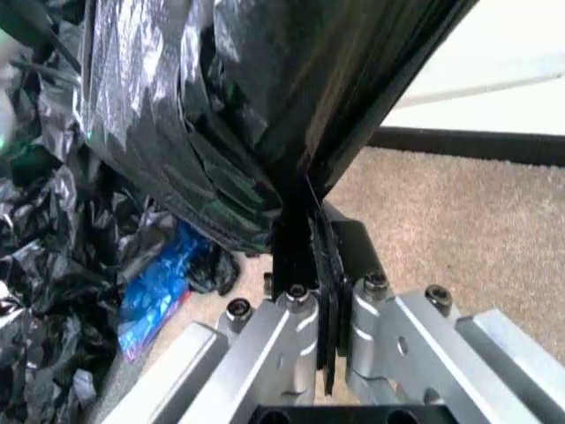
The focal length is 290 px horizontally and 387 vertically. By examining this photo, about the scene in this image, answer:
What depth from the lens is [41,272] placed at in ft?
2.490

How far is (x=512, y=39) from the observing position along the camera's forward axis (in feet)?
1.366

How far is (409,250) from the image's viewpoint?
0.540 m

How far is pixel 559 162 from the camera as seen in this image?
474mm

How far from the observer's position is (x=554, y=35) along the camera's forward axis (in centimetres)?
39.4

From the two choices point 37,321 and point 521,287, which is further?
point 37,321

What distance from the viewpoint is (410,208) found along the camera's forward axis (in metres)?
0.575

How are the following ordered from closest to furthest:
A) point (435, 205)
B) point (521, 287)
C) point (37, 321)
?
point (521, 287) < point (435, 205) < point (37, 321)

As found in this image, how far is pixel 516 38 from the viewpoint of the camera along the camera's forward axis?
41.5 cm

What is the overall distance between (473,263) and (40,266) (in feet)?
3.294

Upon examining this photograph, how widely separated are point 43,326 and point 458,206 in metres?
1.043

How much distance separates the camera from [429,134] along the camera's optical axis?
0.598 meters

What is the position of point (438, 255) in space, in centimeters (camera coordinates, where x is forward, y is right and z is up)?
(51.0, 28.6, -5.3)

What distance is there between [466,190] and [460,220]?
0.166 ft

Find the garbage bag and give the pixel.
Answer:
(203,114)

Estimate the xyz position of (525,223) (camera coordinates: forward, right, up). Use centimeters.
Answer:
(46.5, 40.6, -0.8)

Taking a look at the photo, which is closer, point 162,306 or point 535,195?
point 535,195

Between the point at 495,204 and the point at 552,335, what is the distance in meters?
0.175
